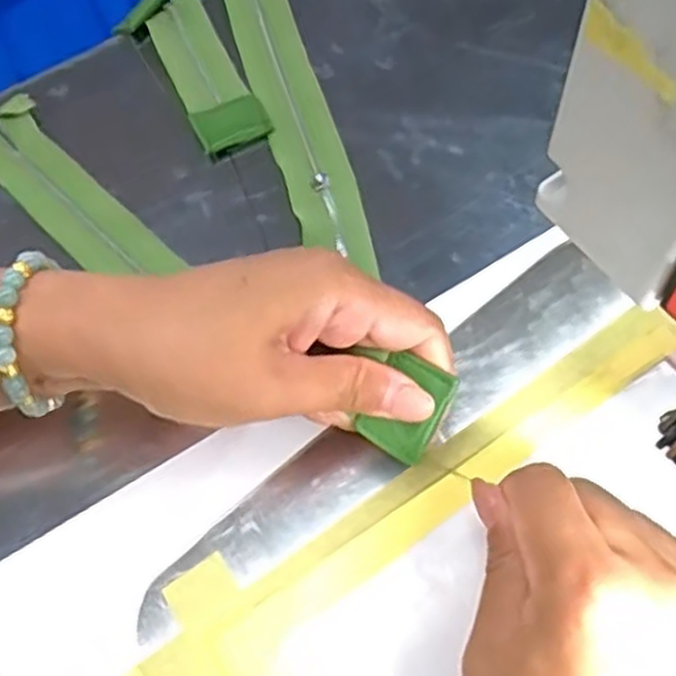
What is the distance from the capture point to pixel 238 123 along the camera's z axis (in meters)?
0.393

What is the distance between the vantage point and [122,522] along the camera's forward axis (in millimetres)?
307

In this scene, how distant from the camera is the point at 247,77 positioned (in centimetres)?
40.8

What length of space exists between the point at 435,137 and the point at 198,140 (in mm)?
115

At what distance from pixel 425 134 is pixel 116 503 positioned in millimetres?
219

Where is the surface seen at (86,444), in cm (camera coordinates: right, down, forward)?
(-10.9, 4.6, 34.7)

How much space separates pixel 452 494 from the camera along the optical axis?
0.994 ft

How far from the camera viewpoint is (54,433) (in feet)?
1.155

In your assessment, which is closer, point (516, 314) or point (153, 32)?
point (516, 314)

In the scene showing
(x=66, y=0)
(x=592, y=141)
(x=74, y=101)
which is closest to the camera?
(x=592, y=141)

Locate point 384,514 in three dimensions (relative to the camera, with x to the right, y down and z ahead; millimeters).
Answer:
(17, 66, 300)

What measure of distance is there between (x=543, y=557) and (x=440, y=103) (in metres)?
0.240

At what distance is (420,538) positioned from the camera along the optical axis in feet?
0.972

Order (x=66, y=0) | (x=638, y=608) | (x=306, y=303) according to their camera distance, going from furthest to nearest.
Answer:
(x=66, y=0) → (x=306, y=303) → (x=638, y=608)

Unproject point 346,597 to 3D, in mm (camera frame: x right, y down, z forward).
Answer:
(3, 92, 288)

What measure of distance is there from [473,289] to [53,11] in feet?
2.252

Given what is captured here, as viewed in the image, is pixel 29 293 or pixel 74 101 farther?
pixel 74 101

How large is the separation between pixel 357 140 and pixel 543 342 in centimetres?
13.7

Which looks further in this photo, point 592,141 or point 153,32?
point 153,32

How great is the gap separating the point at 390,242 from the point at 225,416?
131 millimetres

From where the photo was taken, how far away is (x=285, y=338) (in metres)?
0.271

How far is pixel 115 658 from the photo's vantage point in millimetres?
282

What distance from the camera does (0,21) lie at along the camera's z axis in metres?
0.812
